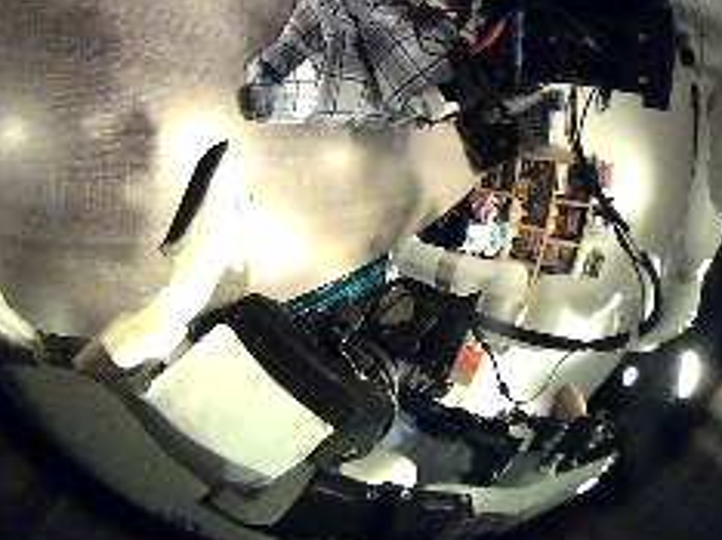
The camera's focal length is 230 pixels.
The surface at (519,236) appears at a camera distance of 221.0 centimetres.
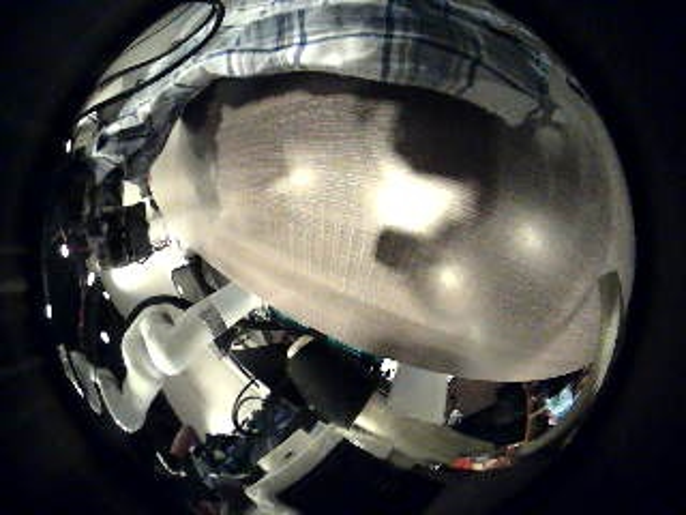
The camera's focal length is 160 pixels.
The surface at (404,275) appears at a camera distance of 11.3 centimetres.
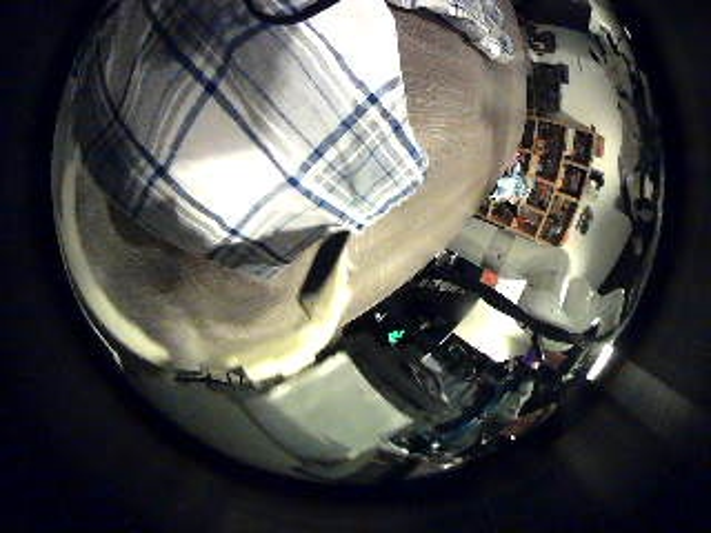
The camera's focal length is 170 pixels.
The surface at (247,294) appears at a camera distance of 7.0 centimetres.
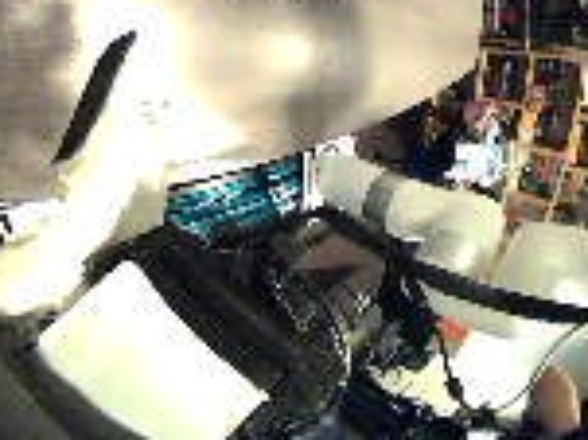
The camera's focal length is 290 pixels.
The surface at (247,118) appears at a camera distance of 31.4 centimetres.
